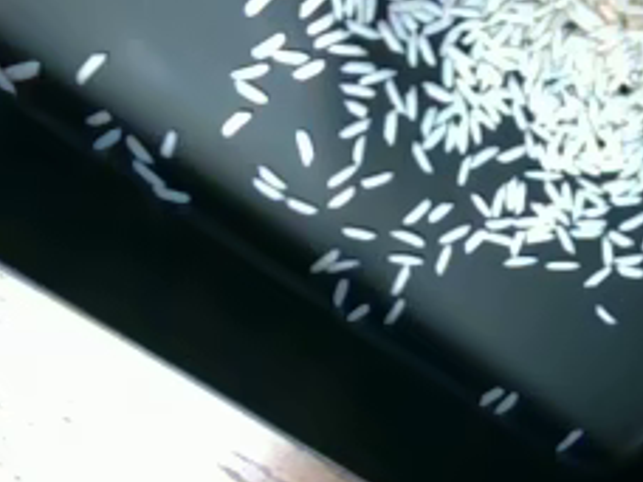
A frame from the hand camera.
Tell me the distance from the camera to the spot at pixel x=610, y=100. No need to be exact.
Answer: 18 centimetres
Tell me the distance from the camera to the spot at pixel x=435, y=452. No need to be exact.
Answer: 19 centimetres
Tell me the distance from the camera to the spot at pixel x=238, y=232. No need to be exact.
Answer: 19 centimetres
Tell me the distance from the camera to the spot at pixel x=345, y=207. No need to be exact.
Answer: 19 centimetres
Tell me the distance from the camera to the spot at pixel x=300, y=176. No need to be exact.
Answer: 19 centimetres
